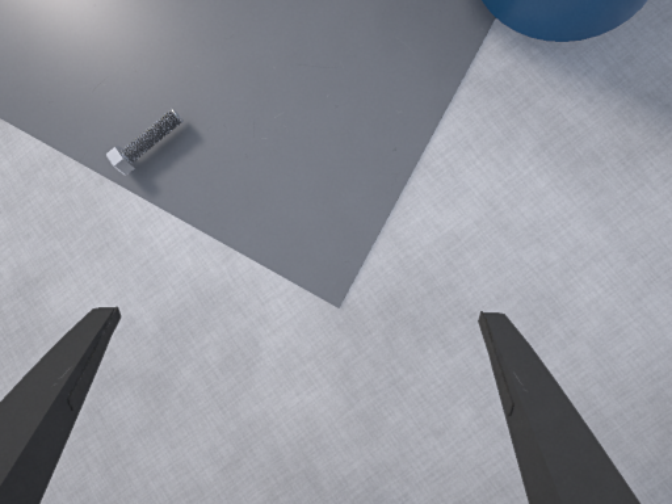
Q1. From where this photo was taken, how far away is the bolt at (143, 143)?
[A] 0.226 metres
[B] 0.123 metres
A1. A

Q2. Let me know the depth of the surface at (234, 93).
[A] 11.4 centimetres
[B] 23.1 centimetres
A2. B

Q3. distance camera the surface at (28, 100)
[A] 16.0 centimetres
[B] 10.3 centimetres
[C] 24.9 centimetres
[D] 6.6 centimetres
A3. C

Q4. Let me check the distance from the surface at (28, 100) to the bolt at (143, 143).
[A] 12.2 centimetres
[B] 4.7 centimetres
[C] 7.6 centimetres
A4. C

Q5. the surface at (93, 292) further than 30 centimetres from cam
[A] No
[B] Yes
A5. A

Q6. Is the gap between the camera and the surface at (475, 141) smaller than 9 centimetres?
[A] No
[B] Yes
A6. A

